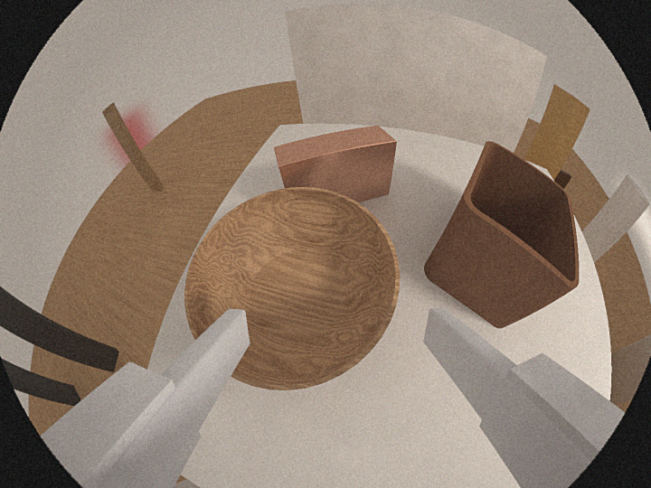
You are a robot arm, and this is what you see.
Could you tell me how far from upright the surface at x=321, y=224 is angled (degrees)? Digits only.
42
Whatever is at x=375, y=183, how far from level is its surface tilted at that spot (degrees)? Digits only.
90
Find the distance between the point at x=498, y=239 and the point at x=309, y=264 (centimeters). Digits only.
18.3
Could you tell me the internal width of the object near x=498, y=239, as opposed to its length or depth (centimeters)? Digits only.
12.0
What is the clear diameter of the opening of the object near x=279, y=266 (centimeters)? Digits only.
18.0
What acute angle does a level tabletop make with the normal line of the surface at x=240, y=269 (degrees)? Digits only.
52
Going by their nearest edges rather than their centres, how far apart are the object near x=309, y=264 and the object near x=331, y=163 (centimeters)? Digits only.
0.9
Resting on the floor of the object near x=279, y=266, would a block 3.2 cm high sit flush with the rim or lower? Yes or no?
Yes.
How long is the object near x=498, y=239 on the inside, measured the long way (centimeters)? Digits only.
14.4
